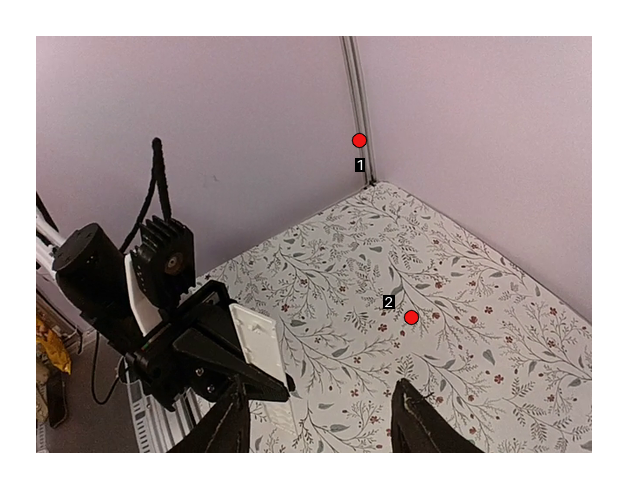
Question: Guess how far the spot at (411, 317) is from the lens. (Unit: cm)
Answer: 53.1 centimetres

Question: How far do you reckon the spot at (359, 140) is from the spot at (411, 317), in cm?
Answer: 54.9 centimetres

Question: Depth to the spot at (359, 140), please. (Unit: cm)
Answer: 84.5 centimetres

